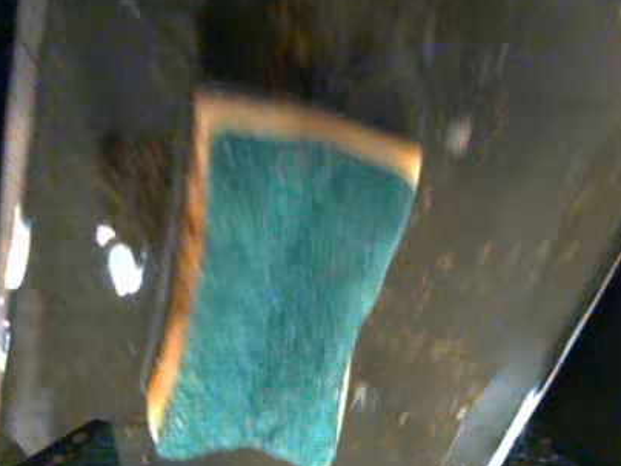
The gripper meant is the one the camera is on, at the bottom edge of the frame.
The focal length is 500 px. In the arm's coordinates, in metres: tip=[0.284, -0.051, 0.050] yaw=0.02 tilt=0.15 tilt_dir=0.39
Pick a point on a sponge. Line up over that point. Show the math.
Sponge: at (272, 319)
Spot straight below the gripper: (293, 355)
Error right in the image ~ -0.005 m
Error up in the image ~ 0.011 m
Image right, in the arm's axes = (cos(yaw), sin(yaw)) = (cos(0.02), sin(0.02)) = (1.000, 0.020)
Image up, in the arm's axes = (-sin(yaw), cos(yaw)) = (-0.020, 1.000)
Move = error right * image right + error up * image up = -0.005 * (1.000, 0.020) + 0.011 * (-0.020, 1.000) = (-0.005, 0.011) m
Goal = tip + move = (0.284, -0.051) + (-0.005, 0.011) = (0.279, -0.040) m
Distance to move = sqrt((-0.005)**2 + 0.011**2) = 0.012 m
Already lined up (within 0.02 m)? 0.012 < 0.02, so yes
